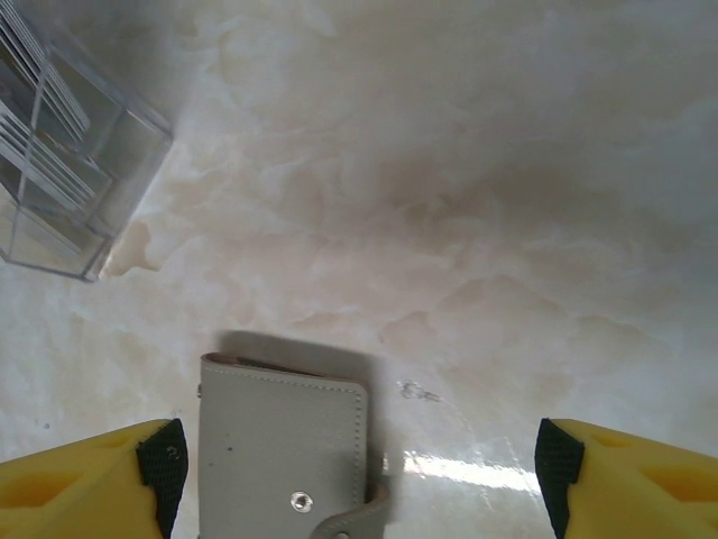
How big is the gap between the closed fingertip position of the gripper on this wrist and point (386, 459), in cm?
9.3

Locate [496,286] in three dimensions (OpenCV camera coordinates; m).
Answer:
(0.048, 0.004, 0.156)

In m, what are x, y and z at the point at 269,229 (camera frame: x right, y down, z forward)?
(-0.038, -0.019, 0.190)

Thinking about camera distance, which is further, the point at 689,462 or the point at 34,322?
the point at 34,322

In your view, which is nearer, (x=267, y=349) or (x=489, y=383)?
(x=489, y=383)

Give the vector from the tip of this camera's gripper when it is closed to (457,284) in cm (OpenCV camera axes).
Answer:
(3.5, -3.2, 6.8)

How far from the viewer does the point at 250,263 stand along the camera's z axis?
195mm

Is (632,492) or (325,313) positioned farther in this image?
(325,313)

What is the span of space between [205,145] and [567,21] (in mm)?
151

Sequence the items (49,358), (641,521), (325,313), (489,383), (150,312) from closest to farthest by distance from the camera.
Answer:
1. (641,521)
2. (489,383)
3. (325,313)
4. (150,312)
5. (49,358)

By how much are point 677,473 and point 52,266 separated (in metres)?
0.290

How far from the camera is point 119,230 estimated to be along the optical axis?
22.6 cm

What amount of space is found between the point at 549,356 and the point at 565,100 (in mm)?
85

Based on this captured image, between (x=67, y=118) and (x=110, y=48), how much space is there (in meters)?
0.046

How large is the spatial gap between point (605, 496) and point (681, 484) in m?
0.013

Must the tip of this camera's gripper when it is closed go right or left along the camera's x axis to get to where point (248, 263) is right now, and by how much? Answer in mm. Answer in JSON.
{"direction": "left", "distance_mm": 50}

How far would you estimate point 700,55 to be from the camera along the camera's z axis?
0.129 metres

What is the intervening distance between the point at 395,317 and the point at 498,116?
8.1 centimetres

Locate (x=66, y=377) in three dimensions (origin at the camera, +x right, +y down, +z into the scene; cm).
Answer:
(-16.8, 5.9, 25.1)

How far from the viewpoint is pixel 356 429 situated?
0.168 m

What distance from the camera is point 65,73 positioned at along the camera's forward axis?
0.232m

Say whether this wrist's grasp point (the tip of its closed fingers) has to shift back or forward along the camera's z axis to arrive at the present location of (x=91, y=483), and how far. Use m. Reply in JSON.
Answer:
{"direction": "back", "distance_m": 0.029}

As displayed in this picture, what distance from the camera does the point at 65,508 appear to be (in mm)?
59

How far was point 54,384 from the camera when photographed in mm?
255

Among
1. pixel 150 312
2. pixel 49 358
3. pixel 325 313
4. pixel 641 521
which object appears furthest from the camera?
pixel 49 358

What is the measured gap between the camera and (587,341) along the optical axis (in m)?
0.146

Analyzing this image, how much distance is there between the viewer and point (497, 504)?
0.161 meters
